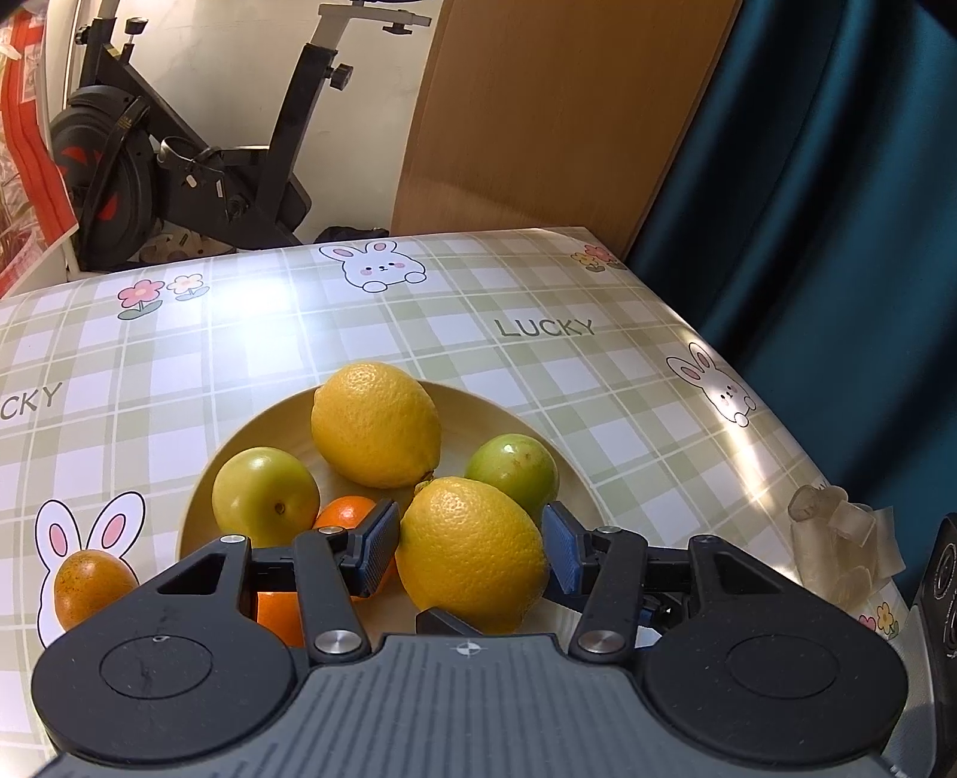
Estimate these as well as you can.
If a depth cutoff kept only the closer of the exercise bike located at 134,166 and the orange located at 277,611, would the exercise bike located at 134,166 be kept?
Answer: no
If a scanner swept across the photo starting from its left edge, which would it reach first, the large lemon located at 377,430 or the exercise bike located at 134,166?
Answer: the exercise bike
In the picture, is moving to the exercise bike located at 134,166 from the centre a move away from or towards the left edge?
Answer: towards
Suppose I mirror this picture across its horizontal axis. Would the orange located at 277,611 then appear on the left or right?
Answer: left
